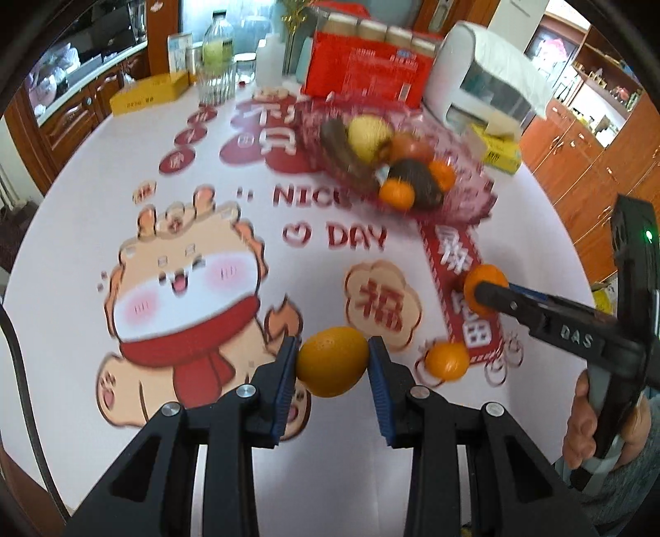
The depth of the red carton @ (366,70) is 14.7 inches.
The camera's distance to the bowl @ (475,207) comes out to 10.1 inches.
The surface at (189,129) is at a depth of 12.6 inches.
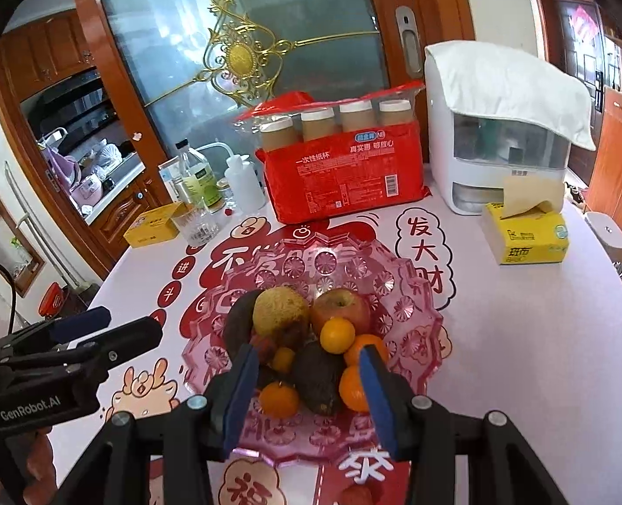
The depth of the red lychee-like fruit @ (356,498) is 6.1 inches.
The camera's distance to the surface at (400,75) comes out to 17.0 inches.
The surface at (270,278) is at a depth of 13.9 inches.
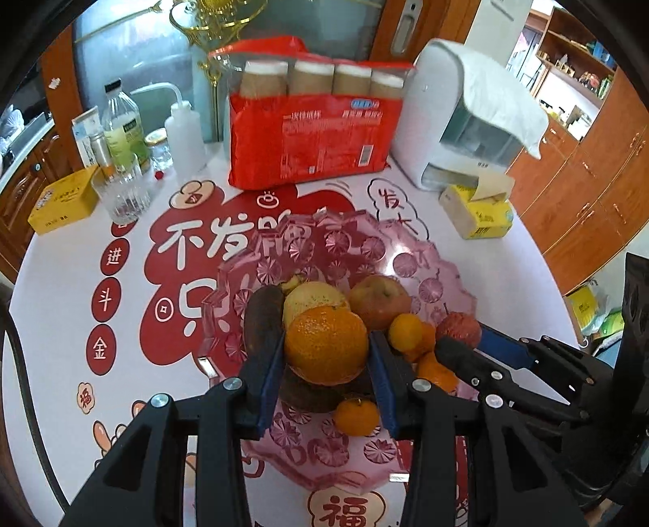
The depth of the surface at (311,486) is 5.1 inches.
The camera's distance to the yellow tissue box @ (479,215) comes out to 14.1 inches.
The surface at (496,301) is at a depth of 13.2 inches.
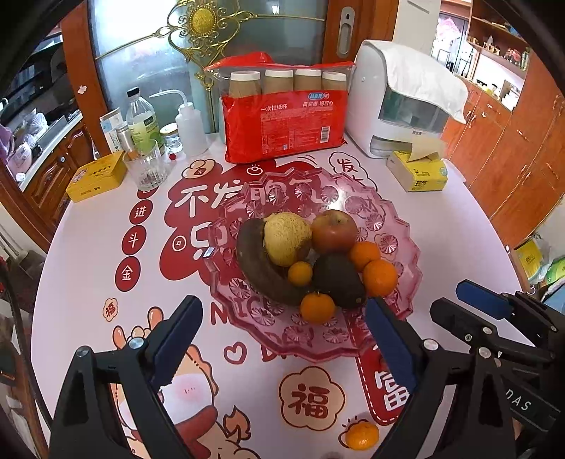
The depth of the pink fruit plate @ (247,328) is 7.7 inches.
The camera's distance to the surface at (405,139) comes out to 16.0 inches.
The surface at (372,331) is at a depth of 3.9 inches.
